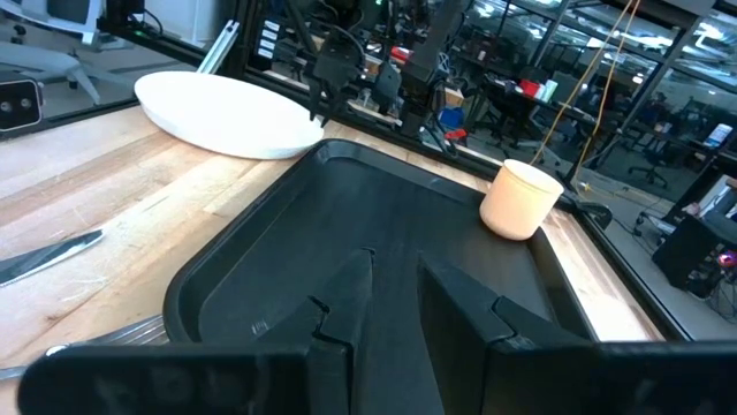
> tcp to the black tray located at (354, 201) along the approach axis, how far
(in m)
I'd say 0.342 meters.
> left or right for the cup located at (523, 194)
right
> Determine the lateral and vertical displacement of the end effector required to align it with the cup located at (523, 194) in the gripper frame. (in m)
To line the gripper up with the cup located at (523, 194) in its own frame, it should move 0.194 meters right and 0.100 meters down.
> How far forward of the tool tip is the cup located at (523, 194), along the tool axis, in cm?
About 37.3 centimeters.
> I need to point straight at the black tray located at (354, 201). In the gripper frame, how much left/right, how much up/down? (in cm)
Aligning the claw with the black tray located at (354, 201) in the gripper's own frame takes 2.8 centimeters left and 9.9 centimeters down.
